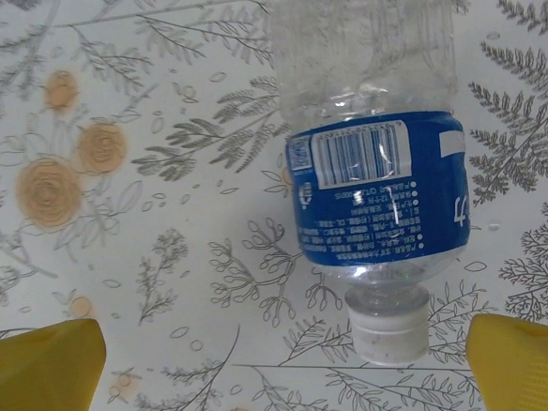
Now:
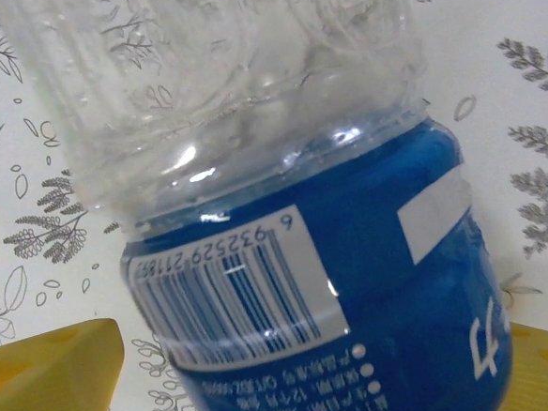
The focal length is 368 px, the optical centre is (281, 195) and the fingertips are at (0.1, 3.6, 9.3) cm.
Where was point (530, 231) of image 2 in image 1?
[477, 191]
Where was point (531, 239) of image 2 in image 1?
[477, 196]
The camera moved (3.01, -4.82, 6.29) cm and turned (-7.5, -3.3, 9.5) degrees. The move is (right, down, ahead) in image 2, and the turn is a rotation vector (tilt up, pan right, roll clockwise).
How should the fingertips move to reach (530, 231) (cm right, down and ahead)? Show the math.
Match in image 1: (477, 191)
Lens distortion: small
Without the rotation = (477, 191) rotated by (7.5, 3.3, -9.5) degrees = (501, 106)
Shift in y = 106 - 231 = -125 px
Pixels from centre = 106 - 195 = -89 px
Depth = (focal length · move down - pixels from centre · move ahead) / shift = (368 · (-4.82) - (-89) · 6.29) / (-125) = (-1773.76 - (-559.81)) / (-125) = -1213.95 / (-125) = 9.7 cm
Right of the camera ≈ 6.7 cm
Down from the camera ≈ 0.9 cm
From the fingertips = (right, down, depth) - fingertips = (6.7, 0.9, 9.7) - (0.1, 3.6, 9.3) = (6.6, -2.7, 0.4) cm
Between the fingers? no
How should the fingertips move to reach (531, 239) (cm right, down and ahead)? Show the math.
Match in image 1: (477, 196)
Lens distortion: small
Without the rotation = (477, 196) rotated by (7.5, 3.3, -9.5) degrees = (501, 111)
Shift in y = 111 - 239 = -128 px
Pixels from centre = 111 - 195 = -84 px
Depth = (focal length · move down - pixels from centre · move ahead) / shift = (368 · (-4.82) - (-84) · 6.29) / (-128) = (-1773.76 - (-528.36)) / (-128) = -1245.4 / (-128) = 9.7 cm
Right of the camera = (x - centre x) · depth / focal length = (531 - 281) · 9.7 / 368 = 6.6 cm
Down from the camera = (y - centre y) · depth / focal length = (239 - 195) · 9.7 / 368 = 1.2 cm
From the fingertips = (right, down, depth) - fingertips = (6.6, 1.2, 9.7) - (0.1, 3.6, 9.3) = (6.5, -2.4, 0.4) cm
Between the fingers? no
